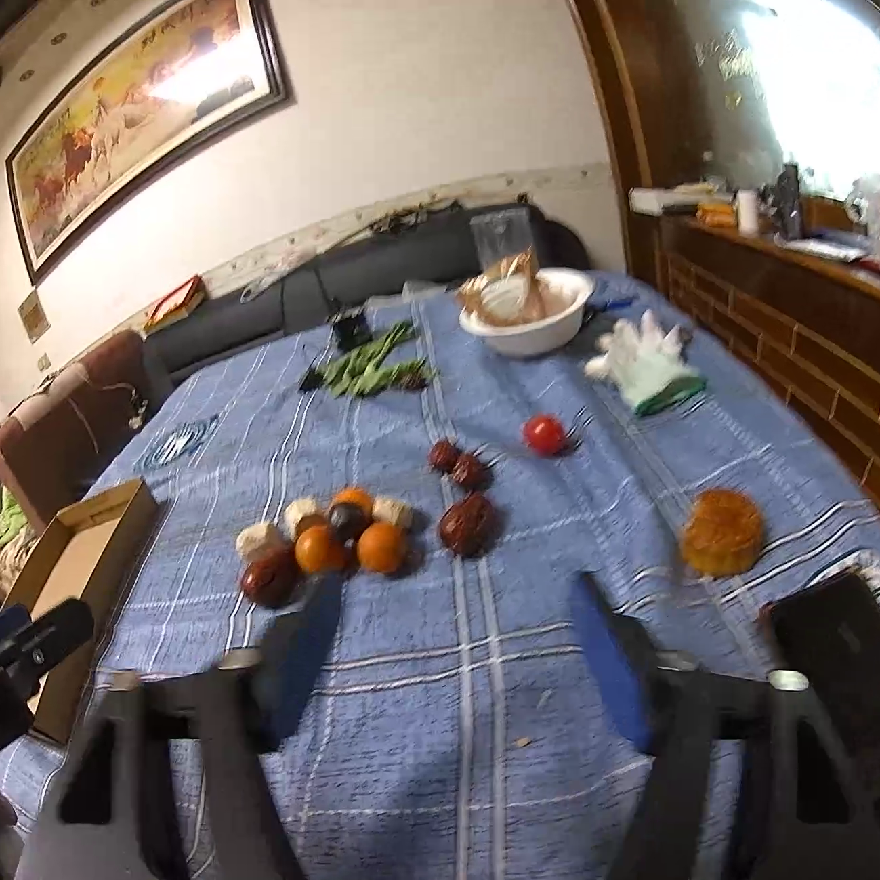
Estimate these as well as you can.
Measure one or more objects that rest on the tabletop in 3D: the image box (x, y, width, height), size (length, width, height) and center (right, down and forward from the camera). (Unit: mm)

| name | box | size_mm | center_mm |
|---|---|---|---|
| round brown mooncake | [680, 488, 83, 89] | [46, 40, 23] | [150, 49, 182] |
| dark red dried date | [438, 493, 57, 64] | [37, 23, 19] | [18, 52, 243] |

